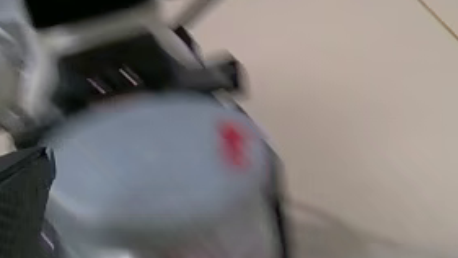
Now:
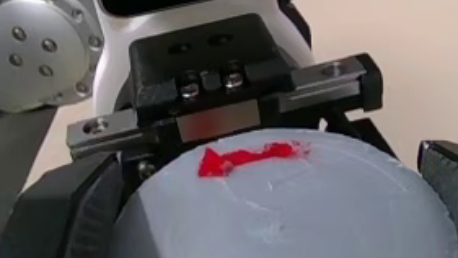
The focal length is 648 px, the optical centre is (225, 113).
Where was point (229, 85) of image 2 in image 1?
[127, 77]
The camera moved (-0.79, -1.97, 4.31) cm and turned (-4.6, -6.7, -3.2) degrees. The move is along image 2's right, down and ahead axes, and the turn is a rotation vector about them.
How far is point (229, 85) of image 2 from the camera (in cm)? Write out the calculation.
In image 1: (127, 77)
Lens distortion: small
Corrected for the turn = (127, 77) rotated by (4.6, 6.7, 3.2) degrees = (207, 22)
Parallax in y = 22 - 85 = -63 px
Pixels from centre = 22 - 113 = -91 px
Depth = (focal length · move down - pixels from centre · move ahead) / parallax = (648 · (-1.97) - (-91) · 4.31) / (-63) = (-1276.56 - (-392.21)) / (-63) = -884.35 / (-63) = 14.0 cm
